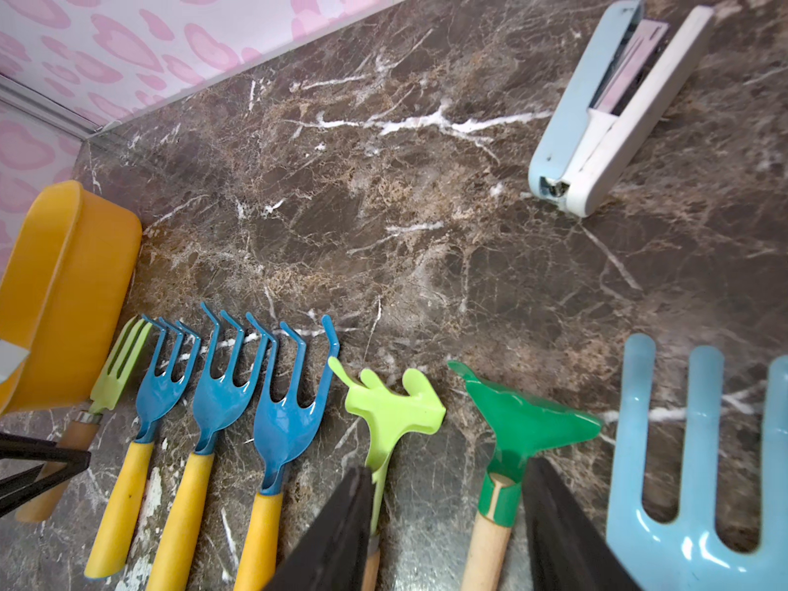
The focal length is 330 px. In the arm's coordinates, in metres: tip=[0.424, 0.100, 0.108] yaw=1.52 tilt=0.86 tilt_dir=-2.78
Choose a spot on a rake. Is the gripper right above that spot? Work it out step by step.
Rake: at (120, 363)
Going straight down, the gripper lands at: (521, 453)
Offset right in the picture ≈ -0.414 m
Offset up in the picture ≈ 0.059 m
Picture right, in the arm's axes = (cos(yaw), sin(yaw)) = (cos(1.52), sin(1.52)) = (0.051, 0.999)
Picture up, in the arm's axes = (-sin(yaw), cos(yaw)) = (-0.999, 0.051)
Move = offset right × picture right + offset up × picture up = -0.414 × (0.051, 0.999) + 0.059 × (-0.999, 0.051) = (-0.080, -0.411) m
New position = tip + move = (0.424, 0.100) + (-0.080, -0.411) = (0.344, -0.311) m
Distance to move = √((-0.080)² + (-0.411)²) = 0.419 m
Lined up (within 0.02 m)? 0.419 ≥ 0.02, so no
